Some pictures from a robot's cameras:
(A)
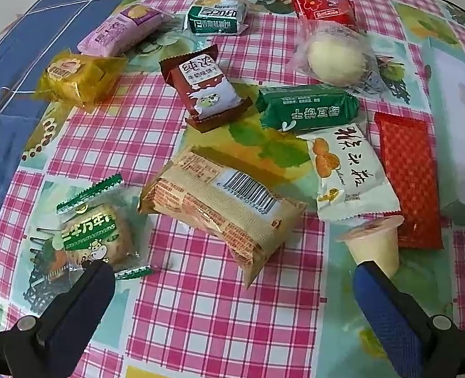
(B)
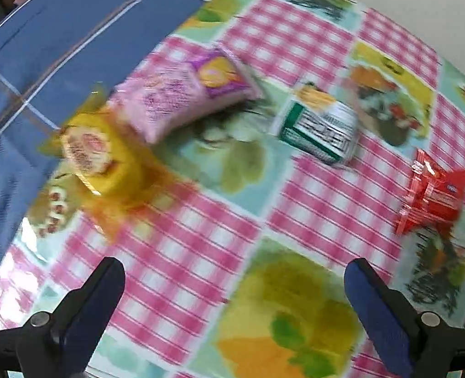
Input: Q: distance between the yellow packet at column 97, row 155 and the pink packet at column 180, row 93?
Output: 7.5 centimeters or so.
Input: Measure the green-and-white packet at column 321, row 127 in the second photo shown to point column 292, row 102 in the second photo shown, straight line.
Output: Somewhere around 3.0 centimeters.
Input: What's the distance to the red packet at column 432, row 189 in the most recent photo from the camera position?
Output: Approximately 18.8 centimeters.
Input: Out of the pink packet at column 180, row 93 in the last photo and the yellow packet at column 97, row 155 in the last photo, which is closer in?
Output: the yellow packet
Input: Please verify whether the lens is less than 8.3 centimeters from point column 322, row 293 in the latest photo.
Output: no
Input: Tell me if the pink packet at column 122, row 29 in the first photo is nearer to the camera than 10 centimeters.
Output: no
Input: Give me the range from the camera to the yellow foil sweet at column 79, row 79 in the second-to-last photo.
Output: It's 22.0 centimeters away.
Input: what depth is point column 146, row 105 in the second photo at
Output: Maybe 19.5 centimeters.
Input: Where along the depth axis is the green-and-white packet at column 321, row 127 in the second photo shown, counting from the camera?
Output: The camera is 20.8 centimeters from the green-and-white packet at column 321, row 127 in the second photo shown.
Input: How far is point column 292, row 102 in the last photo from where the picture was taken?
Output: Estimated at 21.0 centimeters.
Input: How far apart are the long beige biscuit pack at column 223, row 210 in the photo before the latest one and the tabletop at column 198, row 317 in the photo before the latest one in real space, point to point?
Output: It comes to 7.5 centimeters.
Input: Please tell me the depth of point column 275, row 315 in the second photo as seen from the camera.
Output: Approximately 18.9 centimeters.
